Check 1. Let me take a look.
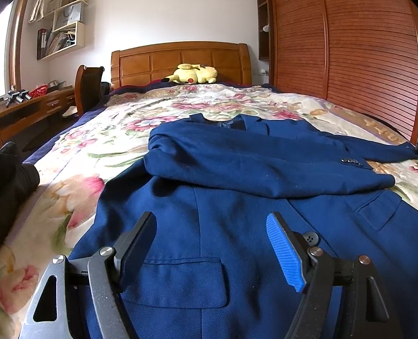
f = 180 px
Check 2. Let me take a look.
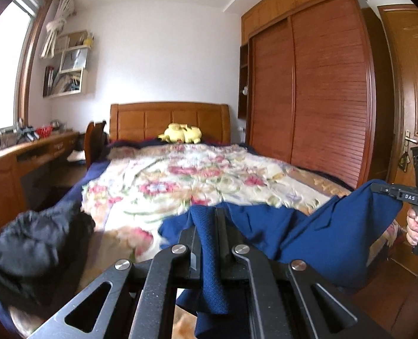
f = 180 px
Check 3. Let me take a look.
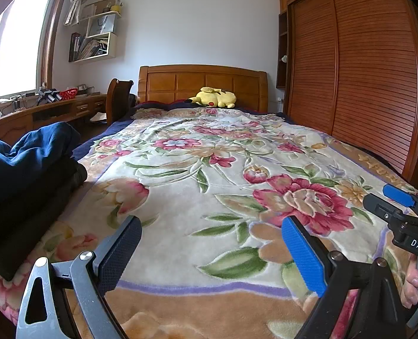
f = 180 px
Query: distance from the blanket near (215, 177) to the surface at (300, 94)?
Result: 139.2 cm.
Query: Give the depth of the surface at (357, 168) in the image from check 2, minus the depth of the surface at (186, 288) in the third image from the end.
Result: 66.3 cm.
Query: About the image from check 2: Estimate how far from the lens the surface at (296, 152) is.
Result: 128.5 cm.
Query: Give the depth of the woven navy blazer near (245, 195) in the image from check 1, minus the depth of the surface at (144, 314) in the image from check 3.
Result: 7.5 cm.
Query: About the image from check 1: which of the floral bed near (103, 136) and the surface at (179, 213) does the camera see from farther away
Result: The floral bed near (103, 136).
